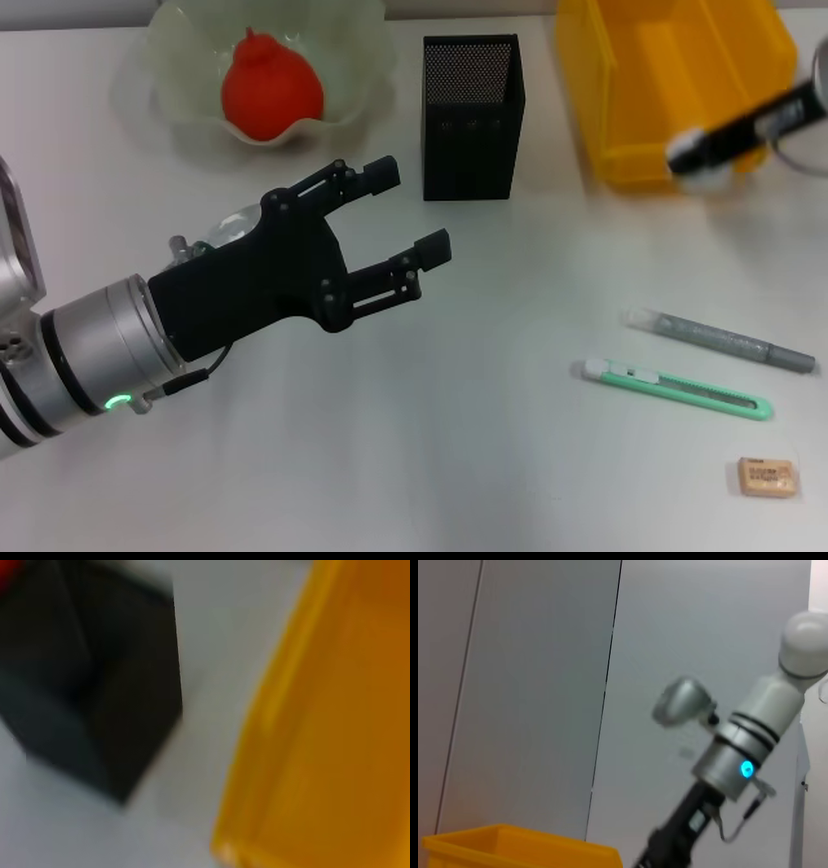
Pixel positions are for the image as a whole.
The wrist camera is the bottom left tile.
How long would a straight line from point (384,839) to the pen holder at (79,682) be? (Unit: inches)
8.0 in
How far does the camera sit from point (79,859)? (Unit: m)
0.279 m
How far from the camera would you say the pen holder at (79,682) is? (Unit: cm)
31.1 cm
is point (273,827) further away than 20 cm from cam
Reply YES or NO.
YES
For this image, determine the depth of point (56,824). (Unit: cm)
28.8 cm
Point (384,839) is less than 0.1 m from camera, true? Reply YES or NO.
NO
